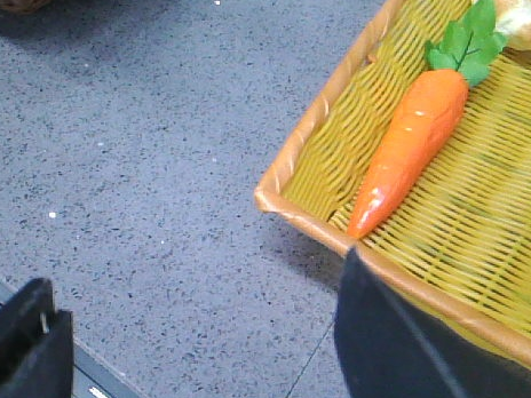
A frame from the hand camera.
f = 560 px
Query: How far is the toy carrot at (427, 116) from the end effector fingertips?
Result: 29.0 cm
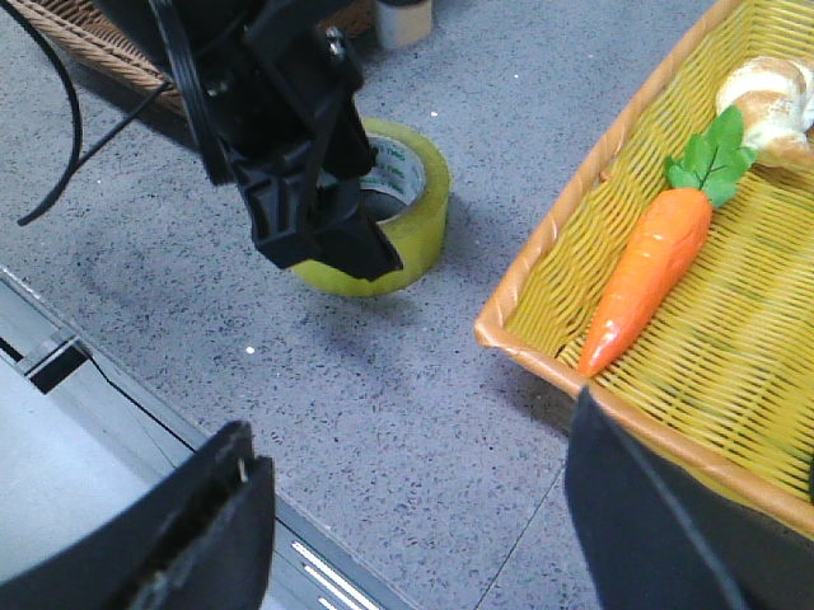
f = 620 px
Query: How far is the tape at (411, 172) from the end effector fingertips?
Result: 30.3 cm
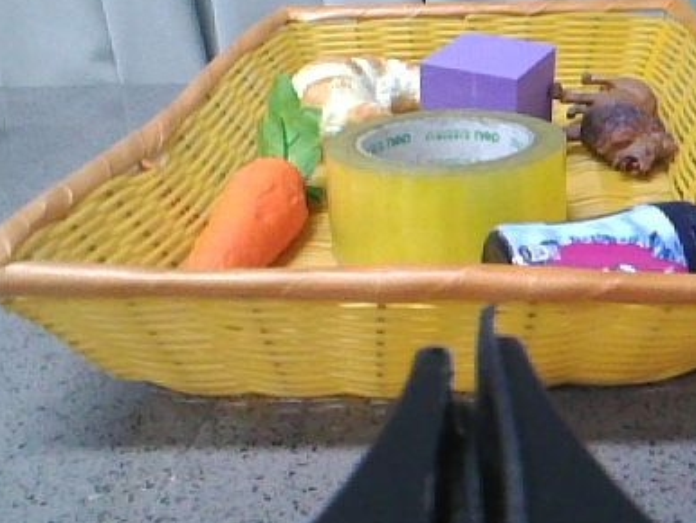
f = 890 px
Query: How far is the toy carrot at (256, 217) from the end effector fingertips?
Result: 28.5 cm
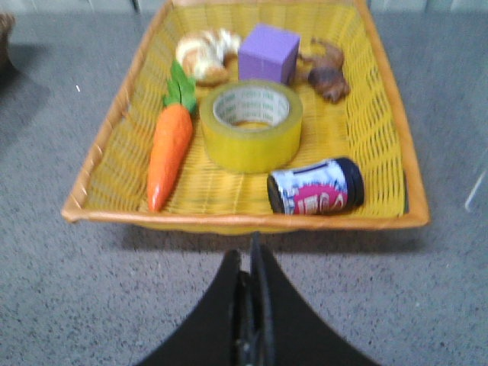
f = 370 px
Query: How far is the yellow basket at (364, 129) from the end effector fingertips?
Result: 32.4 cm
